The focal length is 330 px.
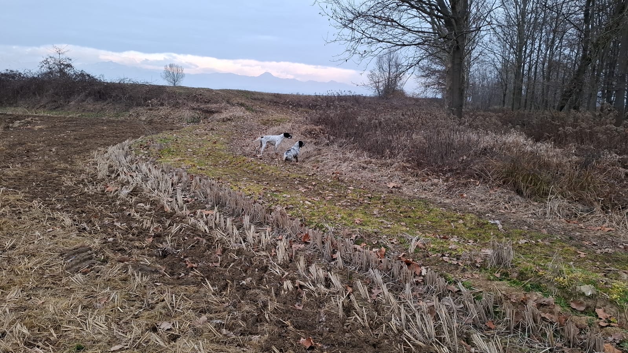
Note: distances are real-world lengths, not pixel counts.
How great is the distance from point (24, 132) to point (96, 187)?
7.90 meters

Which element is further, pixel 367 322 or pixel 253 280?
pixel 253 280

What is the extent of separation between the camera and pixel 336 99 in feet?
87.1

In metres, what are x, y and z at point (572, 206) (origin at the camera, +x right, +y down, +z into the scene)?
(4.08, 0.48, 5.20)

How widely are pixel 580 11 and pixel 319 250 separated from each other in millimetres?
15670

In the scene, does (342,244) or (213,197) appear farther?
(213,197)

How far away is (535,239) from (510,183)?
2.04 metres

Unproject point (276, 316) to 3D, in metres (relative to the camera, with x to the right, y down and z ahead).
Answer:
(-0.31, 1.17, 2.74)

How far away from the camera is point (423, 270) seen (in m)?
3.32

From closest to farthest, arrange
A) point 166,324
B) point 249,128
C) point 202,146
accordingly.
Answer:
point 166,324, point 202,146, point 249,128

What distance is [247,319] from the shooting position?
106 inches

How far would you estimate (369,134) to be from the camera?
9.77 meters

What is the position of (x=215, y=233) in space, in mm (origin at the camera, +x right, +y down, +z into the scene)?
(-1250, 719, 4145)

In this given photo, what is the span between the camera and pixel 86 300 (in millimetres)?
2830

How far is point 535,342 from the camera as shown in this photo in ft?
8.08

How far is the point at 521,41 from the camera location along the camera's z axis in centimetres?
2109

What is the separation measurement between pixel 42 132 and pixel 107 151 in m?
4.42

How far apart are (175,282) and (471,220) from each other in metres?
4.01

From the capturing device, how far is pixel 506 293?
2.97 m

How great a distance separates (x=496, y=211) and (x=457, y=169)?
1729mm

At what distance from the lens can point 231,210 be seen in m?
4.87

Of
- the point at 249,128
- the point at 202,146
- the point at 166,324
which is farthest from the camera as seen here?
the point at 249,128
